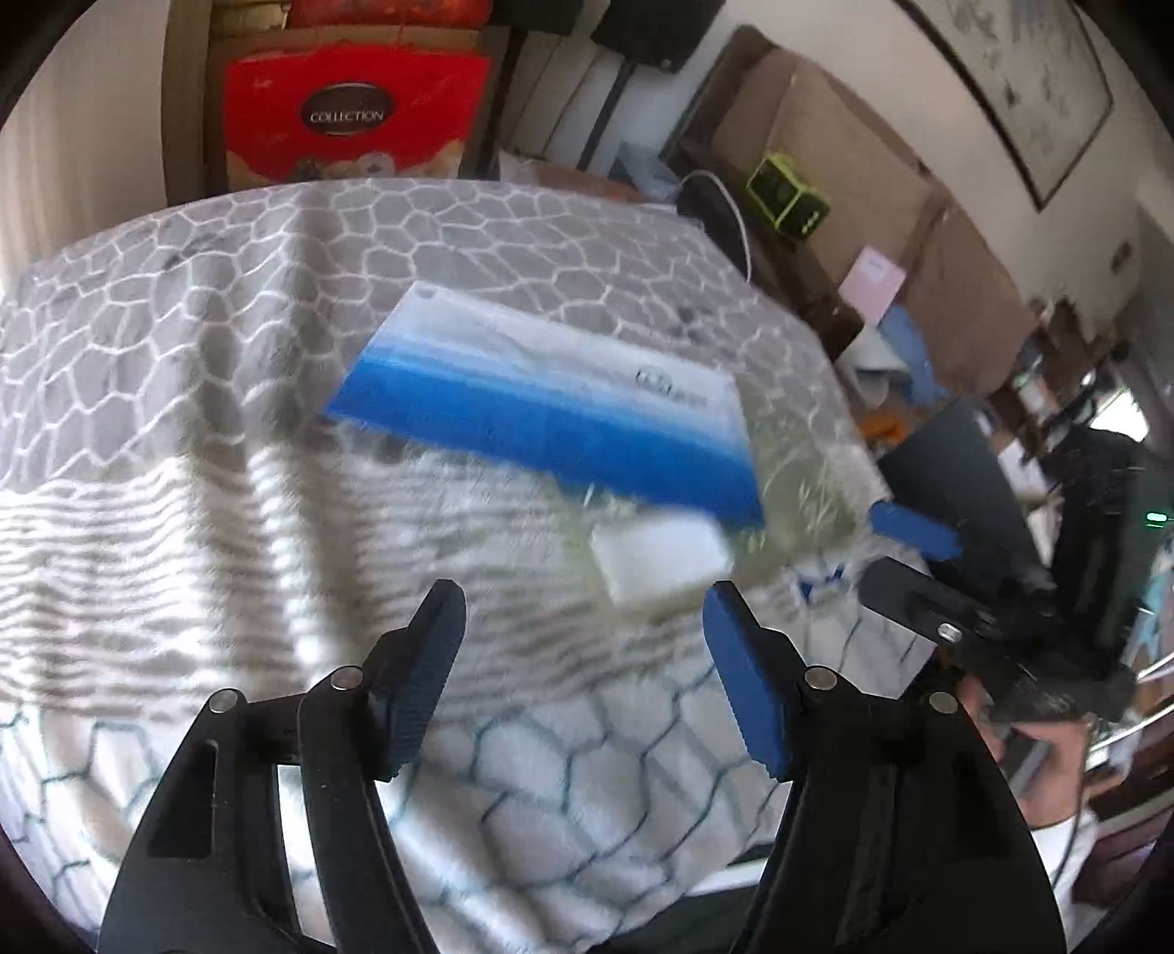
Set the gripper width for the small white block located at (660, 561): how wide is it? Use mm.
roughly 34 mm
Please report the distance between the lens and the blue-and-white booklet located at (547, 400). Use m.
roughly 0.179 m
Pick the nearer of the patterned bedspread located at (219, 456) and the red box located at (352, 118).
the patterned bedspread
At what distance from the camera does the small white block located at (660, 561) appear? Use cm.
roughly 16.3 cm
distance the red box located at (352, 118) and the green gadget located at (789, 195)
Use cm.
roughly 57.5 cm
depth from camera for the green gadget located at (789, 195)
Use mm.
roughly 495 mm
